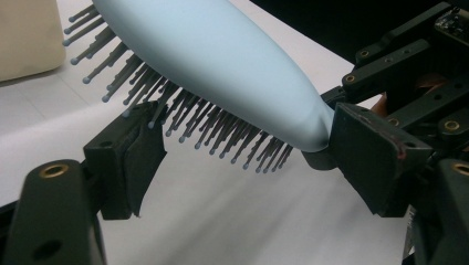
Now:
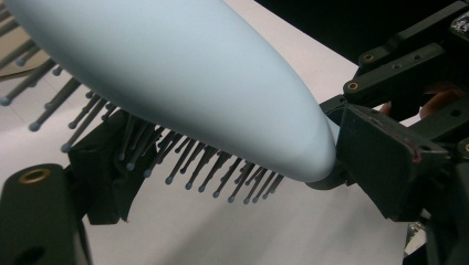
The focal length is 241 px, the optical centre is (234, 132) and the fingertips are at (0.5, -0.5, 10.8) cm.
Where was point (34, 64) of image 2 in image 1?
[53, 64]
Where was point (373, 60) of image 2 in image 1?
[368, 55]
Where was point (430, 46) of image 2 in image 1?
[418, 42]
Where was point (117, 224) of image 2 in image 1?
[130, 220]
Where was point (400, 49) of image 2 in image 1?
[392, 45]
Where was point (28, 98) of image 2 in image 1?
[48, 96]
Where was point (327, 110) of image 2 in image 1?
[327, 100]
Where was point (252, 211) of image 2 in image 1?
[259, 197]
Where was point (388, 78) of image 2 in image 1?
[381, 71]
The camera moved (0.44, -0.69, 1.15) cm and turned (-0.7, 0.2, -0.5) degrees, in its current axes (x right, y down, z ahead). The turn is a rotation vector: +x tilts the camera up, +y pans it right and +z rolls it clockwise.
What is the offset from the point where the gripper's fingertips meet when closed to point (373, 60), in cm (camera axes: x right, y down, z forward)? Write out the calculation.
In image 1: (368, 55)
Lens distortion: small
With the camera's turn undone = (368, 55) rotated by (0.7, -0.2, 0.5) degrees = (368, 53)
Shift in y = 53 - 60 = -7 px, too small to triangulate
Depth by eye ≈ 13.5 cm
Right of the camera = (x - centre x) × depth / focal length = (373 - 234) × 13.5 / 241 = 7.8 cm
Down from the camera = (y - centre y) × depth / focal length = (60 - 132) × 13.5 / 241 = -4.0 cm
From the fingertips = (right, down, depth) - fingertips = (7.8, -4.0, 13.5) - (0.5, -0.5, 10.8) = (7.3, -3.5, 2.7) cm
Would closing now pinch that exact spot? no
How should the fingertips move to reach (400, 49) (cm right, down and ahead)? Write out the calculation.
In image 1: (392, 45)
Lens distortion: small
With the camera's turn undone = (392, 45) rotated by (0.7, -0.2, 0.5) degrees = (392, 43)
Shift in x = 392 - 400 = -8 px, too small to triangulate
Depth by eye ≈ 13.0 cm
Right of the camera ≈ 9.1 cm
Down from the camera ≈ -4.6 cm
From the fingertips = (right, down, depth) - fingertips = (9.1, -4.6, 13.0) - (0.5, -0.5, 10.8) = (8.6, -4.1, 2.2) cm
Would closing now pinch that exact spot? no
